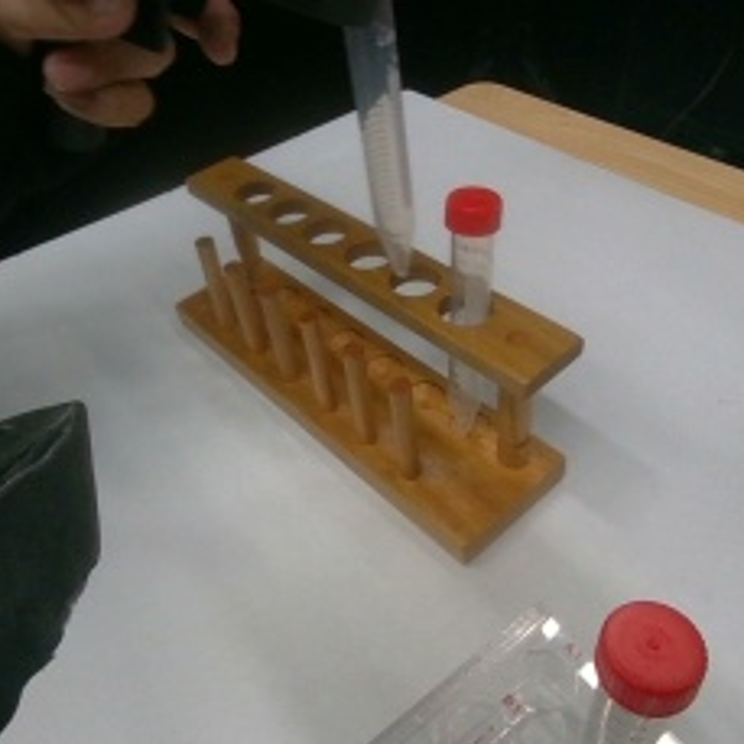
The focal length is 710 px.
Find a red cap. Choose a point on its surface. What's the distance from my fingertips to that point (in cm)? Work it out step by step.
Where the fingertips would meet: pixel (421, 430), depth ~ 11.2 cm
Red cap: pixel (651, 648), depth ~ 14.1 cm
Ahead = object depth - fingertip depth = 14.1 - 11.2 = 2.9 cm
Right of the fingertips ~ 4.9 cm
Down from the fingertips ~ 4.6 cm
Total distance = sqrt(ahead**2 + right**2 + down**2) = sqrt(2.9**2 + 4.9**2 + 4.6**2) = 7.3 cm
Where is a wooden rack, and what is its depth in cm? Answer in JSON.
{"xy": [365, 397], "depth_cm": 31.4}
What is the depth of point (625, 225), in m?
0.468
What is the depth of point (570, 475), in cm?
32.9
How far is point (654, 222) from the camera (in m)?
0.467
